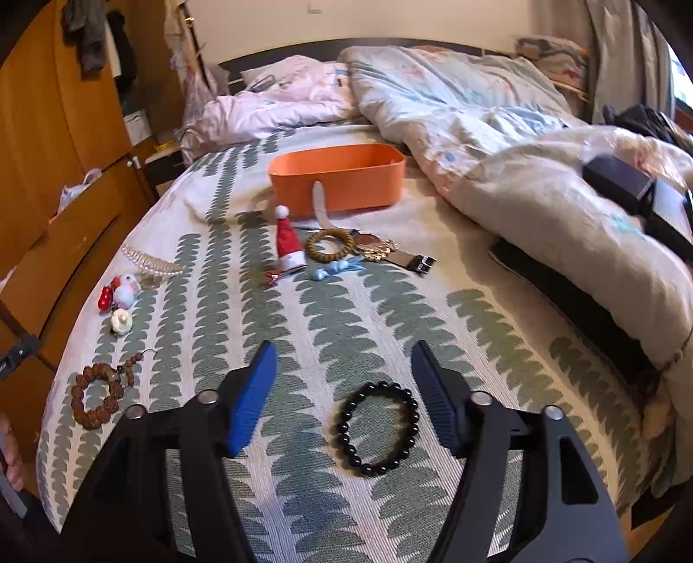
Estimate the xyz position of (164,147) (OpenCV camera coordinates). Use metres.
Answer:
(-1.114, -0.817, 1.268)

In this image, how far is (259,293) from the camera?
0.888ft

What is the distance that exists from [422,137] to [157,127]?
1.853 metres

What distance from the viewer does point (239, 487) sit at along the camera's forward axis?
141 mm

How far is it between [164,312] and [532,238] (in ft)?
1.434

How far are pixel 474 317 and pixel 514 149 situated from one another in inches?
9.48

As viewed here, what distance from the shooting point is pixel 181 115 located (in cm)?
127.2

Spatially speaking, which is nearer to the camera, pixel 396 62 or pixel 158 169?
pixel 396 62

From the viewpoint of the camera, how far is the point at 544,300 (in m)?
0.236

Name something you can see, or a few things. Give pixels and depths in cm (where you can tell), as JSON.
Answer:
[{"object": "Santa-hat clip", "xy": [288, 243], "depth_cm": 27.1}, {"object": "orange bin", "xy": [338, 180], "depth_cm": 33.0}, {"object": "wooden bead ring", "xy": [331, 247]}, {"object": "black bead bracelet", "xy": [379, 427]}, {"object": "watch strap", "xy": [412, 262], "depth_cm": 27.4}]

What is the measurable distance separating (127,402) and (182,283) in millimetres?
177

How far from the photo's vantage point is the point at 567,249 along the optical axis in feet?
0.614

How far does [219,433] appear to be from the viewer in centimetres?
6.3

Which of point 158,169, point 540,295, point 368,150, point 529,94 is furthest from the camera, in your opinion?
point 158,169

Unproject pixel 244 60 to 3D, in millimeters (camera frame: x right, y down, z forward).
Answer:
(-578, -1284, 1119)

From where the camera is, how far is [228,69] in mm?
1129

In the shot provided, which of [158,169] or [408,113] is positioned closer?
[408,113]

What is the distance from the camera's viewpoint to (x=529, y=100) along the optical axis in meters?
0.794
